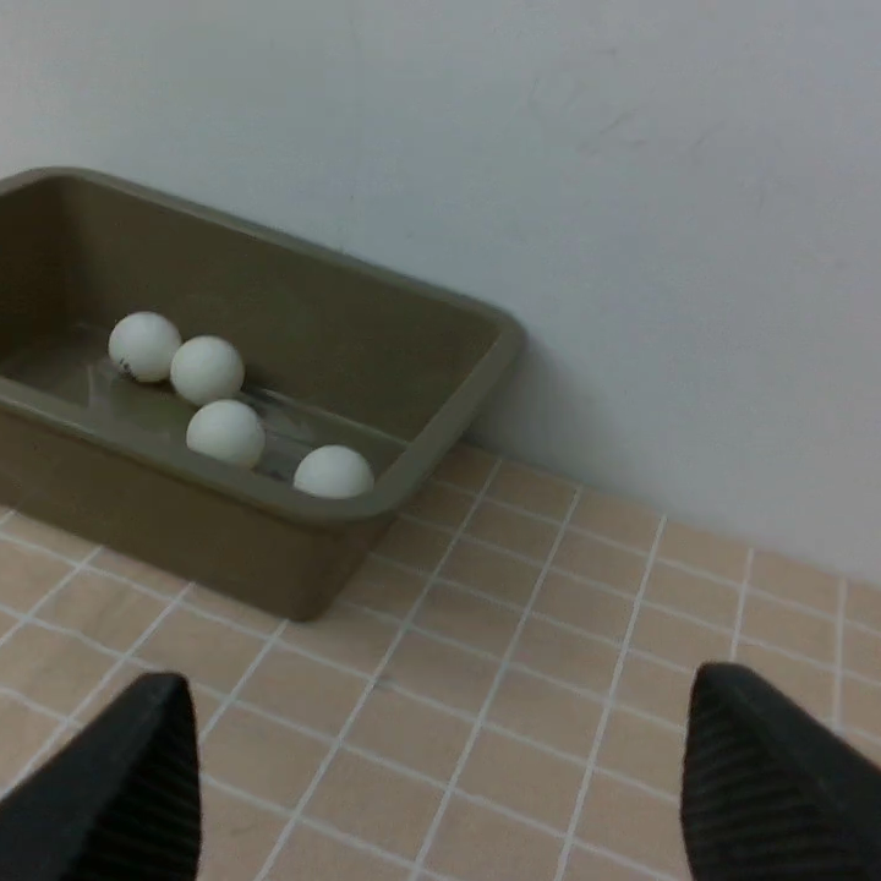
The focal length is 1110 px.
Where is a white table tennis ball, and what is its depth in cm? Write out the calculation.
Pixel: (234, 414)
Opposite edges: (191, 418), (264, 442)
Span in the image = sqrt((264 - 191)^2 + (442 - 418)^2) = 77 px
Actual span ≈ 3.9 cm
Distance = focal length * actual span / span in the image = 1110 * 3.9 / 77 = 56.2 cm
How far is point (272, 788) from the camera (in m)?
0.419
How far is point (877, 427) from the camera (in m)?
0.560
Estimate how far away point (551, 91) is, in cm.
54.2
